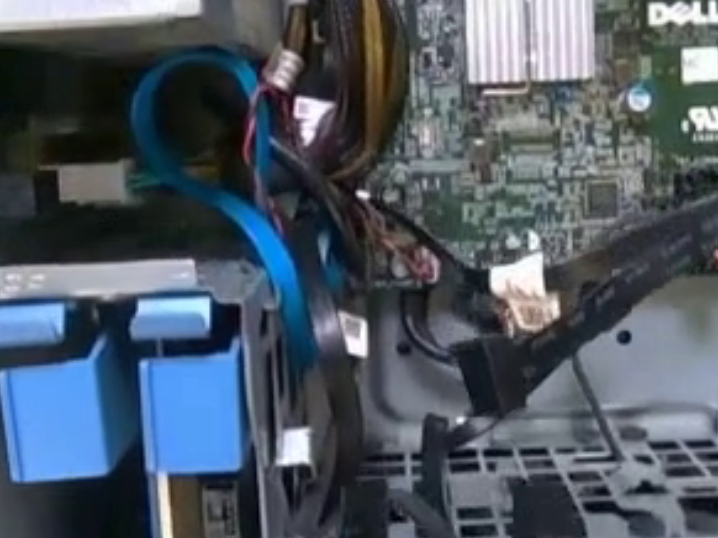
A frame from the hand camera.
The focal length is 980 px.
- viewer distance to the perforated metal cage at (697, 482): 32 centimetres
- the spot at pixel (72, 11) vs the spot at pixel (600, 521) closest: the spot at pixel (72, 11)
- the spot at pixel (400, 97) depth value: 27 centimetres
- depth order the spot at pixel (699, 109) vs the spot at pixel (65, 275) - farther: the spot at pixel (699, 109)
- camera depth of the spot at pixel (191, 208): 28 centimetres
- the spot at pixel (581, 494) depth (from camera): 32 centimetres
